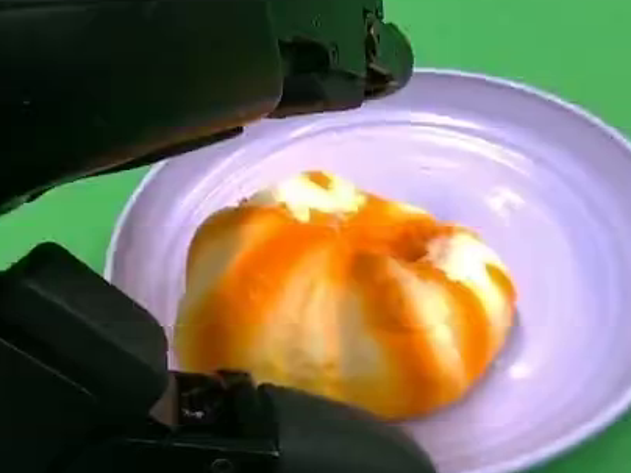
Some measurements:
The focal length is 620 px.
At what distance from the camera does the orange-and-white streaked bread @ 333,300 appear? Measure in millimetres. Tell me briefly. The range from the camera to the orange-and-white streaked bread @ 333,300 is 171 millimetres.
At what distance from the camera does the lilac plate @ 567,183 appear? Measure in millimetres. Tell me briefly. The range from the camera to the lilac plate @ 567,183 is 251 millimetres.
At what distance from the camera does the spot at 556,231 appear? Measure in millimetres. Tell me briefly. The range from the camera to the spot at 556,231 is 237 millimetres.
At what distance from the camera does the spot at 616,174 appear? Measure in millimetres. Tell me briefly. The range from the camera to the spot at 616,174 is 240 millimetres.
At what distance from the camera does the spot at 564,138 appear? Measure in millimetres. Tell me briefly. The range from the camera to the spot at 564,138 is 258 millimetres.
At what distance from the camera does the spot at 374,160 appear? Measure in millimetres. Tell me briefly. The range from the camera to the spot at 374,160 is 274 millimetres.
